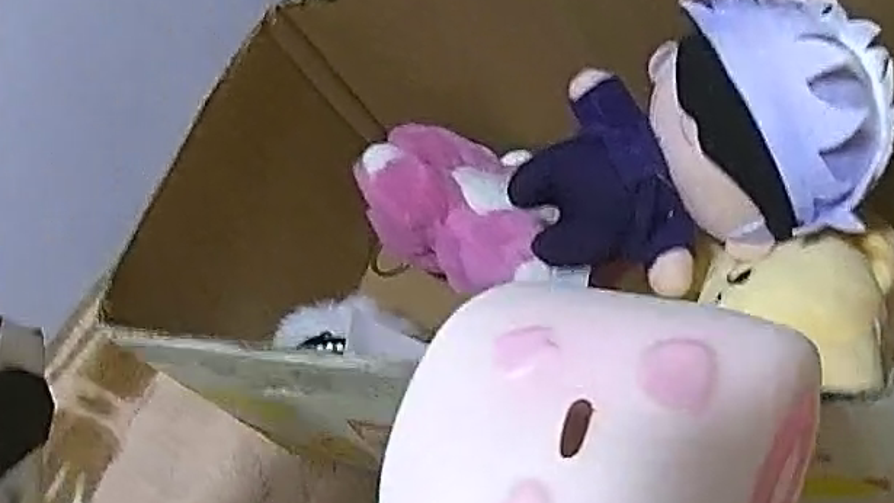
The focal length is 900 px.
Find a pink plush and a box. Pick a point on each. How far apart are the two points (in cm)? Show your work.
Pink plush: pixel (431, 188), depth ≈ 29.8 cm
Box: pixel (253, 228), depth ≈ 31.8 cm
Difference in the image plane ≈ 7.1 cm
Depth difference = 31.8 - 29.8 = 2.0 cm
Distance = sqrt(difference in the image plane^2 + depth difference^2) = sqrt(7.1^2 + 2.0^2) = 7.4 cm
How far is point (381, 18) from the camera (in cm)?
30.3
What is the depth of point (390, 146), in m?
0.306
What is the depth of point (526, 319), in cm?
11.4
